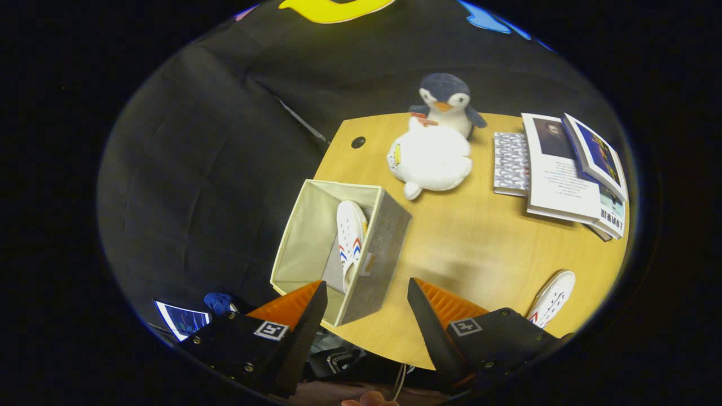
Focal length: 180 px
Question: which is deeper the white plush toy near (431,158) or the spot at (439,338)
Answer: The white plush toy near (431,158)

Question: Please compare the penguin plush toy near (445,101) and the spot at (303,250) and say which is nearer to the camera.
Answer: The penguin plush toy near (445,101)

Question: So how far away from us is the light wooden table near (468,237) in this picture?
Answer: About 331mm

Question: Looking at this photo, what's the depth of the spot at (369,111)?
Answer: About 632mm

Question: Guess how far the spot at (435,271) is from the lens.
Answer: About 342mm

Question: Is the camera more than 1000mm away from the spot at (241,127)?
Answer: No

